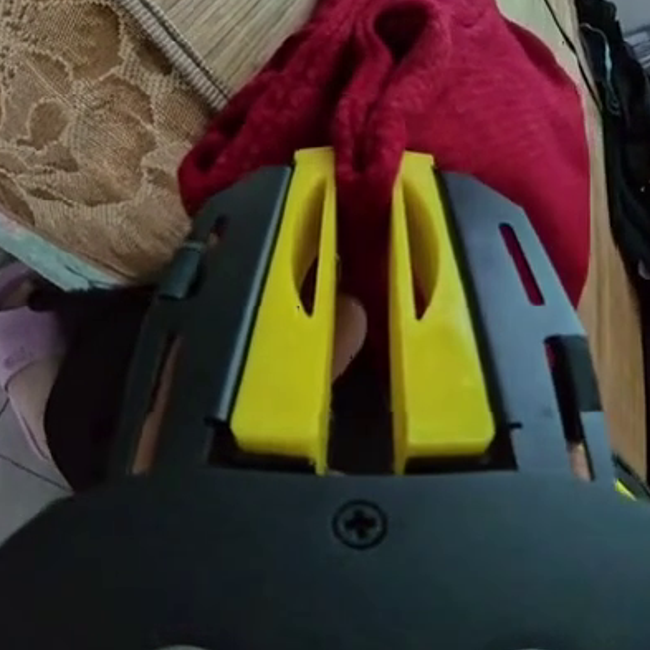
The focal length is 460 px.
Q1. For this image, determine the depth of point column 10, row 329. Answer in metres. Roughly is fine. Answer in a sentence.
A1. Measured from the camera, point column 10, row 329 is 0.65 m away.

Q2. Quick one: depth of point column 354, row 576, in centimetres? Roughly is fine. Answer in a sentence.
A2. Point column 354, row 576 appears at a camera distance of 6 cm.

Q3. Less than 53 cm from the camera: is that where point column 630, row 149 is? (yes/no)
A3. No

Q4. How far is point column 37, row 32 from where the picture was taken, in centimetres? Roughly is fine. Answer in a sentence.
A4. Along the camera's viewing axis, point column 37, row 32 is 18 cm out.

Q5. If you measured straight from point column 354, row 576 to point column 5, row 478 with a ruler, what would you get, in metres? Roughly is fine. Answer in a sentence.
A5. As the crow flies, point column 354, row 576 to point column 5, row 478 is 0.86 m.

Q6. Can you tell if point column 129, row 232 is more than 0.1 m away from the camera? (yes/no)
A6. Yes

